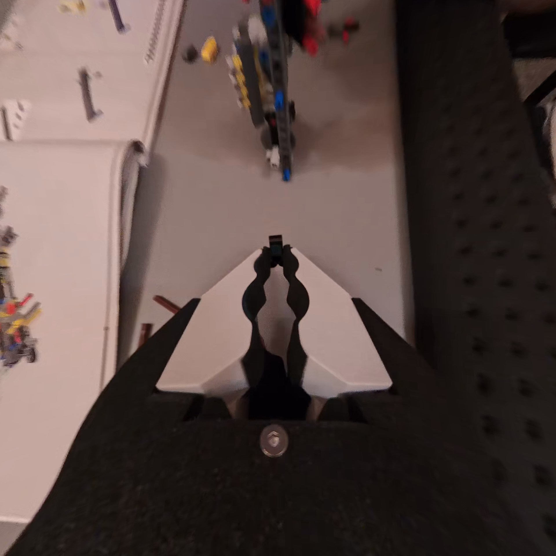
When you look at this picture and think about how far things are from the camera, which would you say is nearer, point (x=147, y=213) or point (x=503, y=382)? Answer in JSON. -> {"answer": "point (x=503, y=382)"}
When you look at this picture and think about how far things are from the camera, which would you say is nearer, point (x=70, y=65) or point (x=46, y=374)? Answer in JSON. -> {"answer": "point (x=46, y=374)"}
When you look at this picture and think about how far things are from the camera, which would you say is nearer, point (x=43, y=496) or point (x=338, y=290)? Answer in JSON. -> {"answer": "point (x=338, y=290)"}
